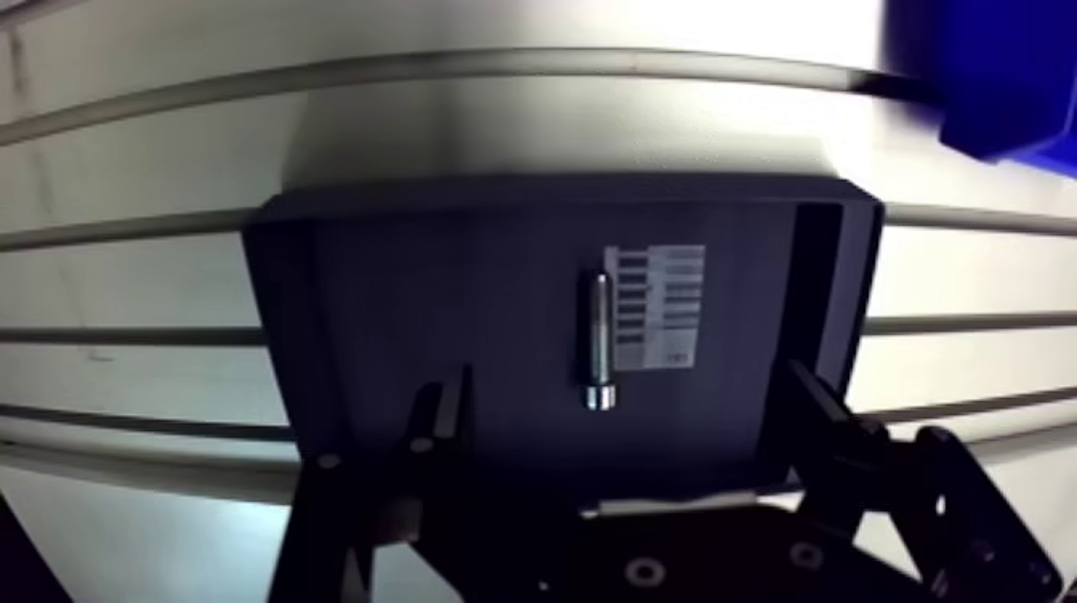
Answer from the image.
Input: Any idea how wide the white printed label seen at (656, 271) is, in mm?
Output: Probably around 32 mm.
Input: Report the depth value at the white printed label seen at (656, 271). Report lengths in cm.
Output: Depth: 21.3 cm.
